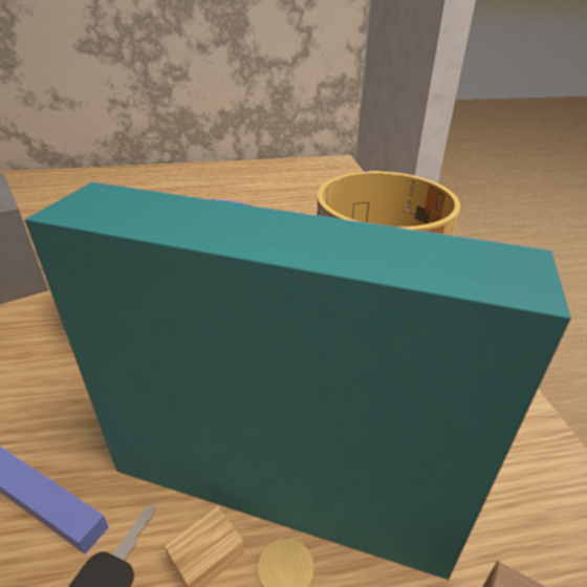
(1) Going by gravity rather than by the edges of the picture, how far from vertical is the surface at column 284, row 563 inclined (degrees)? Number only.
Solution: 90
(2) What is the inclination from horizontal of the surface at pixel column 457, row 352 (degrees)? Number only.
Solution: 90
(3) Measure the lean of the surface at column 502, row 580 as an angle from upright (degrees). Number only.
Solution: 90
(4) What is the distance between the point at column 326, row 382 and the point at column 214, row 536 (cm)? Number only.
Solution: 10
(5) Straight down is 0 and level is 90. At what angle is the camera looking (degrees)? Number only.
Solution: 55
